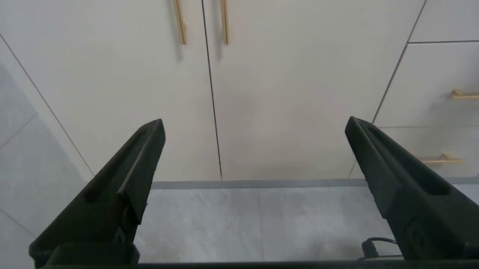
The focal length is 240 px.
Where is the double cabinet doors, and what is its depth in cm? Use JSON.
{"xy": [217, 89], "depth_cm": 55.9}
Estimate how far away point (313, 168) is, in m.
0.737
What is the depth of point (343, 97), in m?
0.574
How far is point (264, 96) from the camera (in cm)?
57.1
